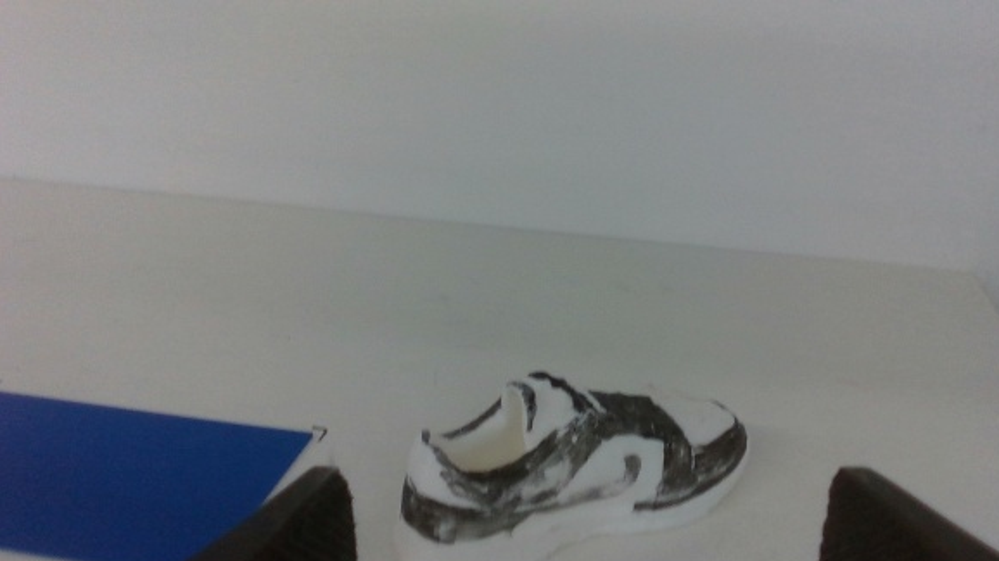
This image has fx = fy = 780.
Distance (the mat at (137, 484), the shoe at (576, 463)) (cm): 21
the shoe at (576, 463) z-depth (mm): 333
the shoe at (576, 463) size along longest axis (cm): 16
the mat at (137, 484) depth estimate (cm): 37
